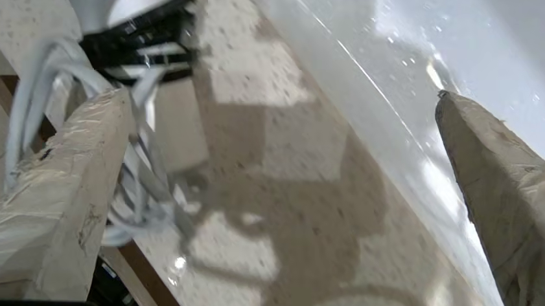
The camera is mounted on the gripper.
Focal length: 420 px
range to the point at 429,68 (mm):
301
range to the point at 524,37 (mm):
292
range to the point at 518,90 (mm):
299
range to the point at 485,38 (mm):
296
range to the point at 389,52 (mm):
301
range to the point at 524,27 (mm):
291
